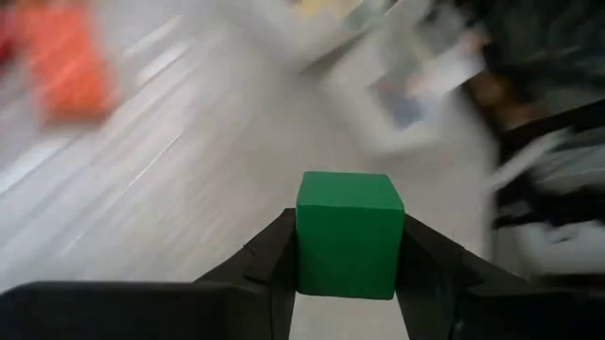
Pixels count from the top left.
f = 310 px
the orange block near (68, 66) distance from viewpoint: 162 millimeters.
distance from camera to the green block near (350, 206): 83 millimeters.
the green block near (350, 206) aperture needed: 29 millimeters.
